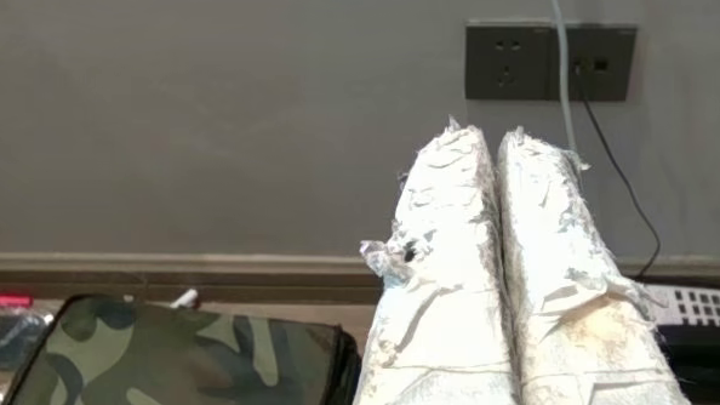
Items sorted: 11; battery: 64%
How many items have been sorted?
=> 11 items
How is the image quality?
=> Slightly soft, with bright white areas
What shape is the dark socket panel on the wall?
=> It is a wide rectangle.
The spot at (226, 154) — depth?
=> ~946 mm
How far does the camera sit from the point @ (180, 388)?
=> ~773 mm
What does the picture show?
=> Two worn, white-wrapped gripper fingers point toward a grey wall with dark sockets, with a camouflage-patterned case at the lower left.
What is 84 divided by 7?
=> 12
